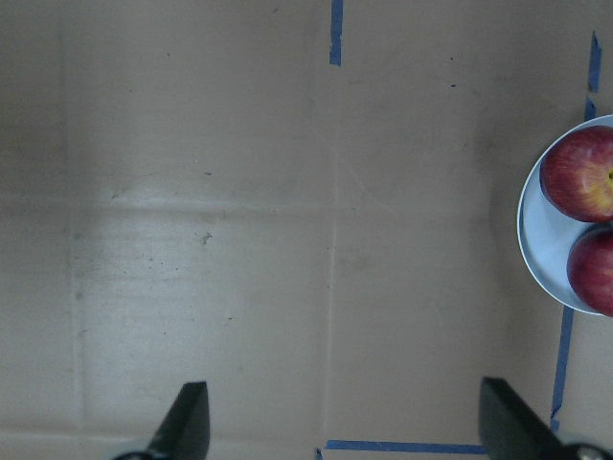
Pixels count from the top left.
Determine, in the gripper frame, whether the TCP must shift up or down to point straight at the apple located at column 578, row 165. Move up.
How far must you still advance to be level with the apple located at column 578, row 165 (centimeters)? It's 20.1 centimeters.
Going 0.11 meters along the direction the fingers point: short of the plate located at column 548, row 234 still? Yes.
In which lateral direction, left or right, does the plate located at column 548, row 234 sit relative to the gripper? My answer: right.
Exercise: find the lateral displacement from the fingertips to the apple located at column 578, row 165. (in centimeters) Close to 19.8 centimeters to the right.
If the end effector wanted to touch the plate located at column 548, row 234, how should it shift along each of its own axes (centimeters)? The gripper should go 21.0 centimeters to the right, 2.8 centimeters up and 26.2 centimeters forward.
